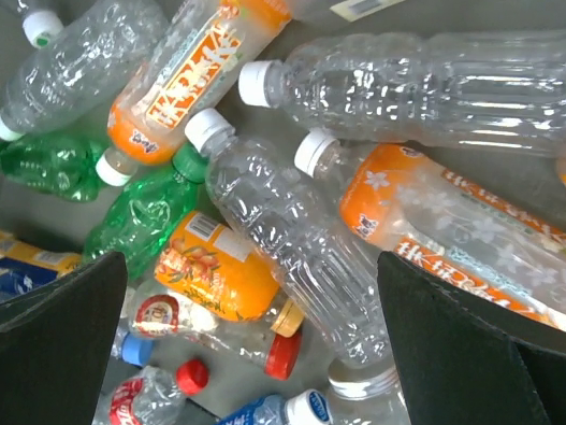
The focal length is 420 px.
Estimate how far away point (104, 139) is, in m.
0.390
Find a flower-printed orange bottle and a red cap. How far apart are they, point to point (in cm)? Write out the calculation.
Flower-printed orange bottle: at (234, 12), depth ~ 26.0 cm
Red cap: at (191, 374), depth ~ 39.6 cm
Offset across the image ~ 28.4 cm
Depth offset = 39.6 - 26.0 = 13.6 cm
Distance = sqrt(offset across the image**2 + depth offset**2) = sqrt(28.4**2 + 13.6**2) = 31.5 cm
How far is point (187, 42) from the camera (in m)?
0.275
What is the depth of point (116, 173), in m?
0.355
